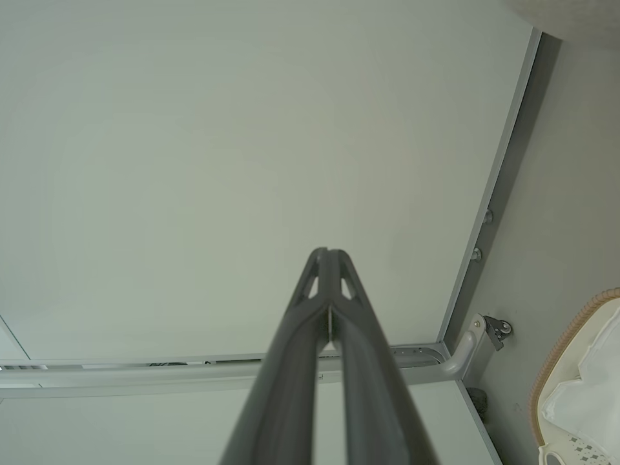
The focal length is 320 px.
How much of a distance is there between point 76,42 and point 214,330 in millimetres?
667

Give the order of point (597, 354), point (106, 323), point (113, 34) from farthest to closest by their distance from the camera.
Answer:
point (106, 323) > point (113, 34) > point (597, 354)

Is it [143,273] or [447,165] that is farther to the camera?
[143,273]

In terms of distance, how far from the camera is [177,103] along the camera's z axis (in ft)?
1.821

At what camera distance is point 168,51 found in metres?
0.515

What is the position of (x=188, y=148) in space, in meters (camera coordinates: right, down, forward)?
(-0.226, -0.155, 0.594)

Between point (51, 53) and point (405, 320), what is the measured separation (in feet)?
3.070

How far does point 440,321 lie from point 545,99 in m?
0.585

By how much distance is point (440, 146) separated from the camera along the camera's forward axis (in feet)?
2.012

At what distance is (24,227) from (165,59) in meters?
0.464

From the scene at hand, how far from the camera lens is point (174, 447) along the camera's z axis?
65.8cm

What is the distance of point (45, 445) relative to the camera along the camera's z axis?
65.1 centimetres

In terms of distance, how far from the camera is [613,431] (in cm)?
38.6

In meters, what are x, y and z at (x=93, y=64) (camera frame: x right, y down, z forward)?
(-0.356, -0.277, 0.516)

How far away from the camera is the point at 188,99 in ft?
1.813

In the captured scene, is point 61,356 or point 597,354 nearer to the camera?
point 597,354

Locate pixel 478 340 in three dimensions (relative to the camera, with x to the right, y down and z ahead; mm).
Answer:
(387, 249, 713)

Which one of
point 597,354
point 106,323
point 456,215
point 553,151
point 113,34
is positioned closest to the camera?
point 597,354

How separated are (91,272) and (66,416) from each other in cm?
33.1

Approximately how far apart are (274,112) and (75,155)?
0.376 meters

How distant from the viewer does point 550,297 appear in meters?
0.582

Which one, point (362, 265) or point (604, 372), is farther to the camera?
point (362, 265)

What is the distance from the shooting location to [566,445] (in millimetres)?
413
